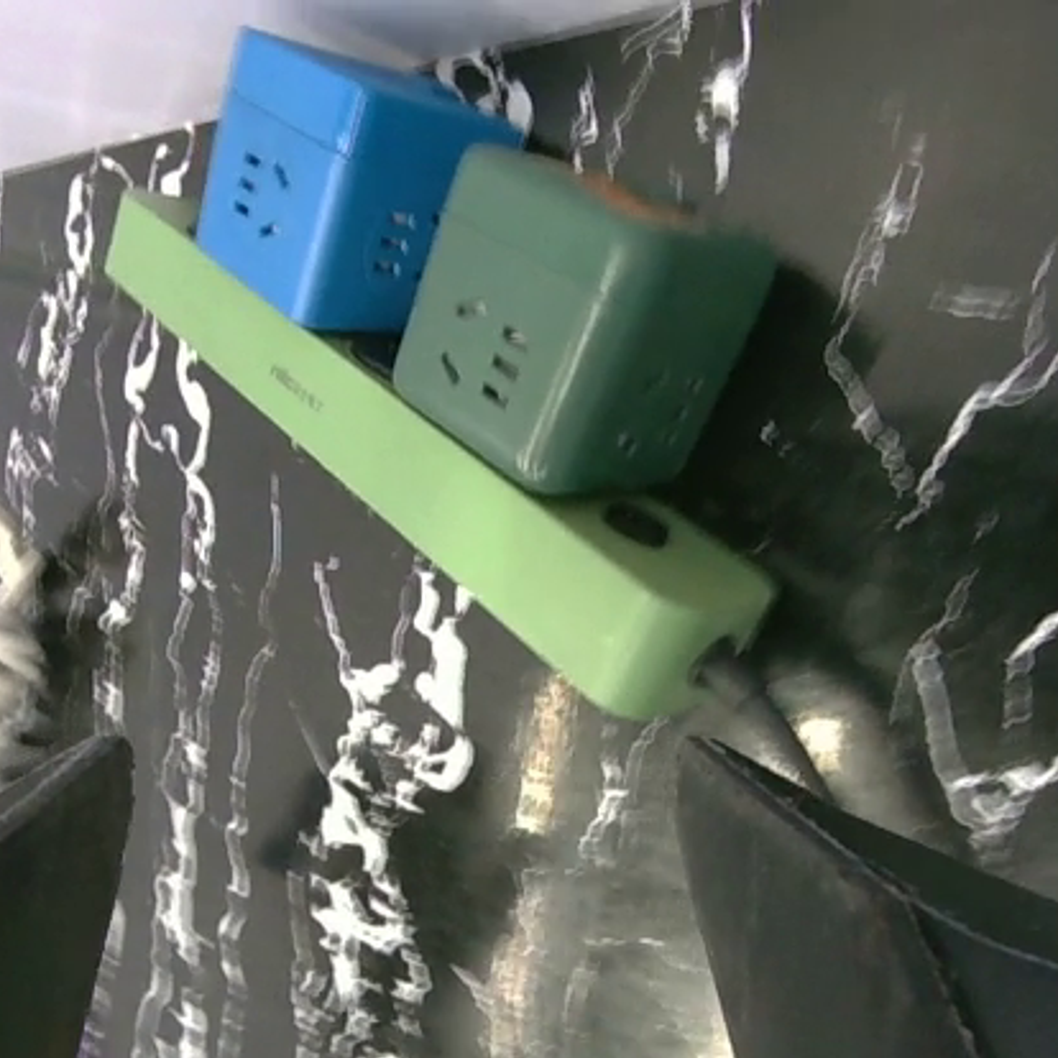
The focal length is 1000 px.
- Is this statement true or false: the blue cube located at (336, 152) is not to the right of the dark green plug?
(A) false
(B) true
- B
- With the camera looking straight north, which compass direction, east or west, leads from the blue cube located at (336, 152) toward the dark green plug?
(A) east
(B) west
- A
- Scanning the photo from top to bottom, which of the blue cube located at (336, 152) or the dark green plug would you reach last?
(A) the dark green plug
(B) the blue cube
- A
